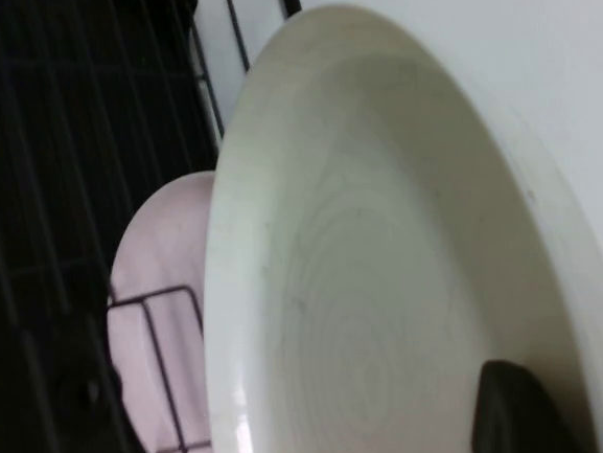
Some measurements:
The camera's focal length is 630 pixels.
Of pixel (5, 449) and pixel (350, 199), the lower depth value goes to pixel (350, 199).
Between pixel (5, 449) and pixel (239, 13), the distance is 335mm.
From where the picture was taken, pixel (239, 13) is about 484mm away.
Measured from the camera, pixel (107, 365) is 351mm away.
